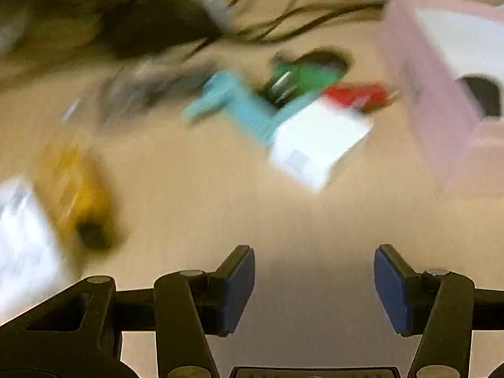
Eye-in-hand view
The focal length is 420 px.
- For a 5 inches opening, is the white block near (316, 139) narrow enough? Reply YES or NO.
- YES
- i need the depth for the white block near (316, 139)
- 10.6 inches
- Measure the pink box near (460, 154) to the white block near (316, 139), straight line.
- 3.6 inches
